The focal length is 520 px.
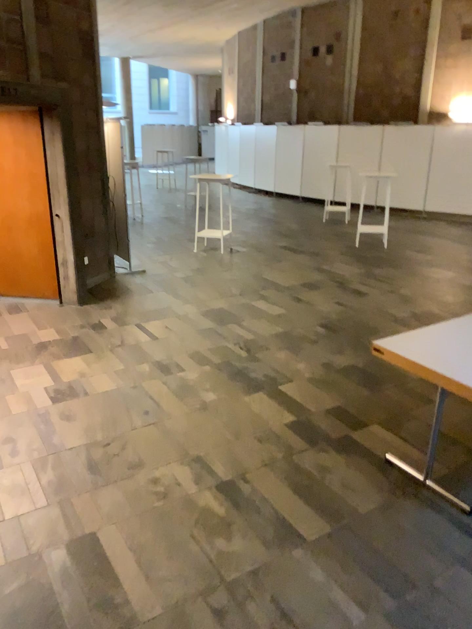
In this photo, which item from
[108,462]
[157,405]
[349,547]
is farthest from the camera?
[157,405]

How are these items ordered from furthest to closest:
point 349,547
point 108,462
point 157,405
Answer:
point 157,405
point 108,462
point 349,547

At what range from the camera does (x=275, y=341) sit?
4.86 metres

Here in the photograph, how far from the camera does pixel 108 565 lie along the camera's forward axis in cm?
235

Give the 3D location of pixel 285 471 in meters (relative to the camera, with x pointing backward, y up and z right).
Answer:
(-3.02, -0.95, 0.29)

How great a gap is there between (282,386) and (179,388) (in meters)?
0.80

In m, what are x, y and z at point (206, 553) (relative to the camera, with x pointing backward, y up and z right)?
(-2.44, -1.15, -0.13)

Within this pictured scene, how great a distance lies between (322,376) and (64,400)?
6.53 ft

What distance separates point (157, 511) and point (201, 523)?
25 cm

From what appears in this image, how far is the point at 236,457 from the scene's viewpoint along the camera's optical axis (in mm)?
3156

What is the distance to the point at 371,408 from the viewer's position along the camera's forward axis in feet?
12.2

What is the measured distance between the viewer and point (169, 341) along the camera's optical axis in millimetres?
4836

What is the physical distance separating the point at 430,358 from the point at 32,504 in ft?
7.36

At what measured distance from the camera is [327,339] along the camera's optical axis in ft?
16.1

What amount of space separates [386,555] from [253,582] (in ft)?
2.12

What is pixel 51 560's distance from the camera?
7.81ft

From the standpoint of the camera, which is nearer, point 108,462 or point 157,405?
point 108,462

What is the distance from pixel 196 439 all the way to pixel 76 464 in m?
0.74

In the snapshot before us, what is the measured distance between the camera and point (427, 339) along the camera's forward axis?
3.05 m

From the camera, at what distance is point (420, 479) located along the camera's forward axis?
9.69 ft

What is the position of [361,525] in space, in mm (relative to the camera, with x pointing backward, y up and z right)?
(-2619, -1097, 635)

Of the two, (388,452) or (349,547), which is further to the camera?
(388,452)
